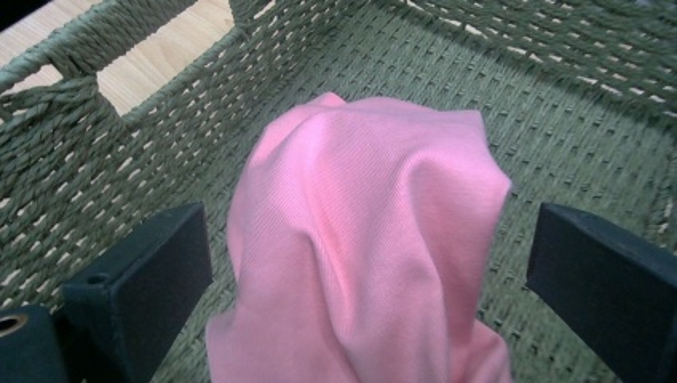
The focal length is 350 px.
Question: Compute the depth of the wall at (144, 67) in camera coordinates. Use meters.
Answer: 0.282m

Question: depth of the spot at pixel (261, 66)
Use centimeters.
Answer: 22.5cm

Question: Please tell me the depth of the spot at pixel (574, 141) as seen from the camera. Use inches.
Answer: 8.9in

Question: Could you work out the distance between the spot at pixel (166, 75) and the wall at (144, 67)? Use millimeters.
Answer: 23mm

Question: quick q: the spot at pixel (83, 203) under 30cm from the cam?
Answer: yes

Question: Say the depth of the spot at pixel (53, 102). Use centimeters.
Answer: 13.0cm

